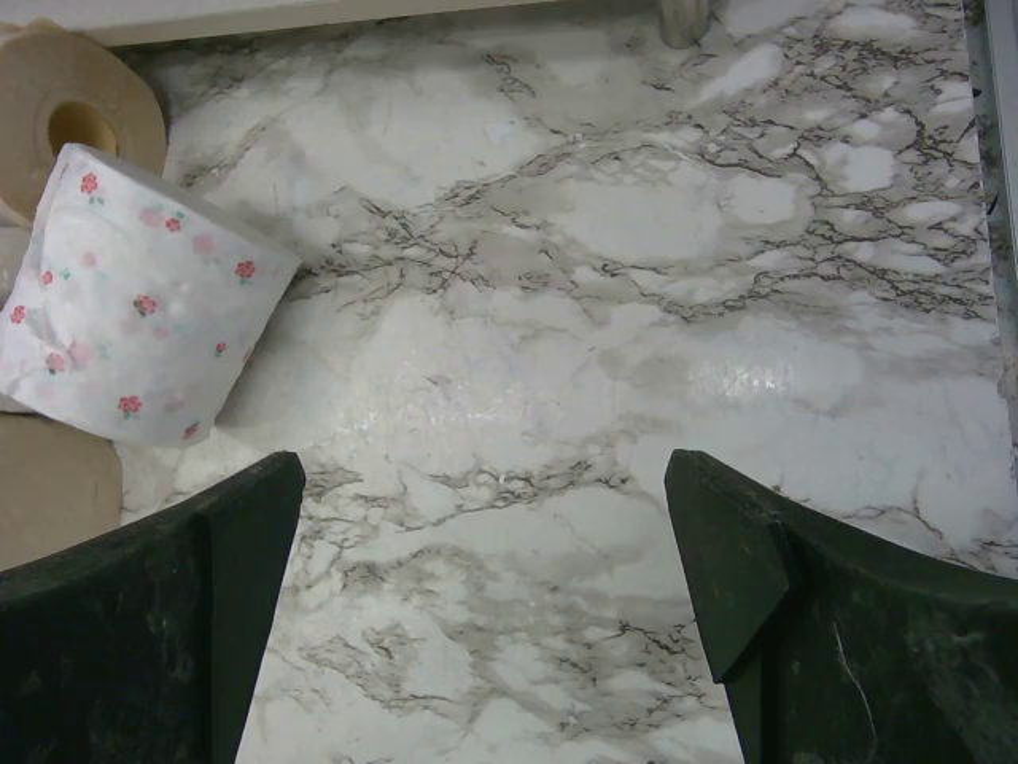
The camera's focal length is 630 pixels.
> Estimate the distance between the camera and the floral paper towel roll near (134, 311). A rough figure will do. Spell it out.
twenty-eight centimetres
